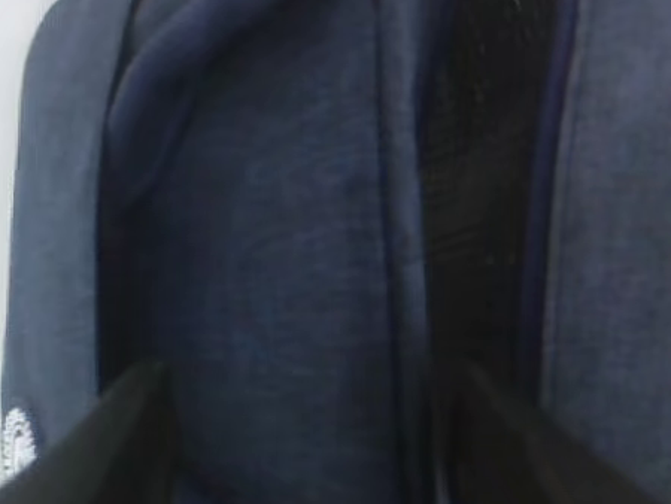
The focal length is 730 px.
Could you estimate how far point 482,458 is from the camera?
0.337ft

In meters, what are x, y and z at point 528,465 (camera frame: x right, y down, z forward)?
(0.022, 0.025, 0.088)

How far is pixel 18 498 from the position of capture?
78 millimetres

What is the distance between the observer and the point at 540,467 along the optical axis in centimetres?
8.7

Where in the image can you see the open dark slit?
[495, 137]

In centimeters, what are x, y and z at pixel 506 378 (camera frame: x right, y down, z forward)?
(2.5, 1.8, 10.9)

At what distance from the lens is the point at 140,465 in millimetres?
97

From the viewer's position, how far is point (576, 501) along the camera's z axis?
0.080m

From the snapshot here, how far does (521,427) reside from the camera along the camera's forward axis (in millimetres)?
95

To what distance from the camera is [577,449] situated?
0.091 meters

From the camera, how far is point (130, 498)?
0.093m
